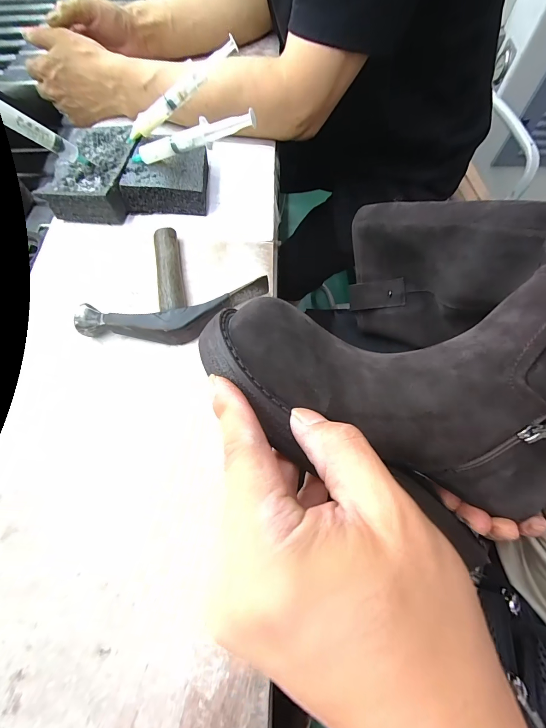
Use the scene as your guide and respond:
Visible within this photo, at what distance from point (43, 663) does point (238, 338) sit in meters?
0.23

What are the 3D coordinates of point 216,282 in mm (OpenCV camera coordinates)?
(-58, -83, 322)

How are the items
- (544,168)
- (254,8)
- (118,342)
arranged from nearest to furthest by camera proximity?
(118,342) → (254,8) → (544,168)

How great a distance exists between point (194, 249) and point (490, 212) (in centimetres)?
26.6

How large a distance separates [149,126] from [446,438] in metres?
0.43

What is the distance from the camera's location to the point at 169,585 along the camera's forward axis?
0.696 feet

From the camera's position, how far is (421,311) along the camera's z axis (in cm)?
38.8

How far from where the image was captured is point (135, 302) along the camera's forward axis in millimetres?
311

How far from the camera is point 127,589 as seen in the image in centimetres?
20.9

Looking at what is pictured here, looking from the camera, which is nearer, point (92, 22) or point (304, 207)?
point (92, 22)

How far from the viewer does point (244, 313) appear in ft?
0.56

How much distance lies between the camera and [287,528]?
10.0 cm

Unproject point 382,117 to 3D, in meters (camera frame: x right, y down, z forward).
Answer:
(0.176, -0.398, 0.513)

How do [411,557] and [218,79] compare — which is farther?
[218,79]

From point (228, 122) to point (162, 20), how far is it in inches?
13.15

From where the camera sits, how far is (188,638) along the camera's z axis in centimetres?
19.7

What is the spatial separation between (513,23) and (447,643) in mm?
1461

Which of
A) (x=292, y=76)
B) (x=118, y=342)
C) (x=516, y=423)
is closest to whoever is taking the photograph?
(x=516, y=423)

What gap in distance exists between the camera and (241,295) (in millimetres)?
295

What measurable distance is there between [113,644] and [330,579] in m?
0.19

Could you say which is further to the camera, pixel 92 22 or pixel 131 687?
pixel 92 22

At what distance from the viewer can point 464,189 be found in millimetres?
768

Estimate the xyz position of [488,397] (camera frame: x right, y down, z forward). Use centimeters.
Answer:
(11.6, 1.8, 17.1)
